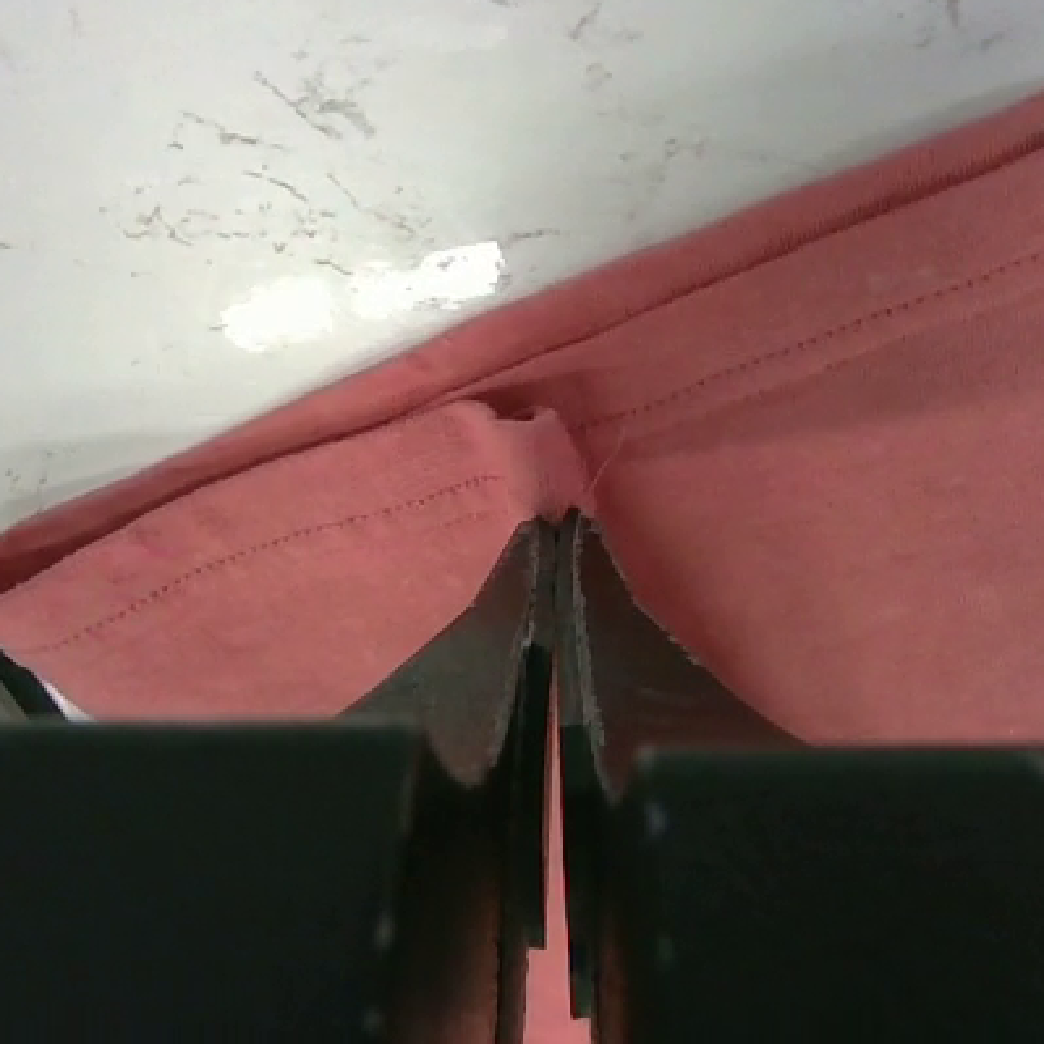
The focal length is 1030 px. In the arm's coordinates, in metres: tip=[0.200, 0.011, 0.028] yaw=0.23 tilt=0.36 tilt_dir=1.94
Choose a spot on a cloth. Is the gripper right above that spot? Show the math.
Cloth: pixel (982, 440)
Where the gripper would land: (557, 504)
Gap right in the picture ~ 0.065 m
Gap up in the picture ~ 0.009 m
Picture right, in the arm's axes = (cos(yaw), sin(yaw)) = (cos(0.23), sin(0.23)) = (0.974, 0.228)
Picture up, in the arm's axes = (-sin(yaw), cos(yaw)) = (-0.228, 0.974)
Move = gap right * picture right + gap up * picture up = 0.065 * (0.974, 0.228) + 0.009 * (-0.228, 0.974) = (0.061, 0.024) m
Target = tip + move = (0.200, 0.011) + (0.061, 0.024) = (0.261, 0.035) m
Distance to move = sqrt(0.061**2 + 0.024**2) = 0.066 m
Lined up (within 0.02 m)? 0.066 >= 0.02, so no
